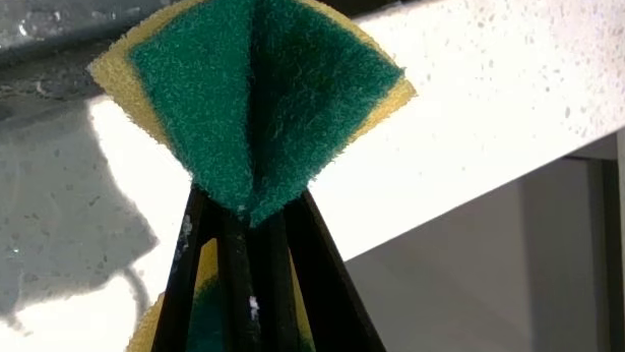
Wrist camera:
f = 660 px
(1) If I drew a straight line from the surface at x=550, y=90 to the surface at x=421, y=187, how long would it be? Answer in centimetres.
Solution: About 9.7 centimetres.
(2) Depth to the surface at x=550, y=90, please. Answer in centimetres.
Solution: Roughly 36.1 centimetres from the viewpoint.
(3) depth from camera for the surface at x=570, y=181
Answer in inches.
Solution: Estimated at 20.7 inches.
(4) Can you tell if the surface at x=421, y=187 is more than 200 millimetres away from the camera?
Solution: Yes.
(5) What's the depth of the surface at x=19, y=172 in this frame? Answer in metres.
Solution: It's 0.202 metres away.
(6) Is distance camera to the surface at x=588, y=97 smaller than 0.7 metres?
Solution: Yes.
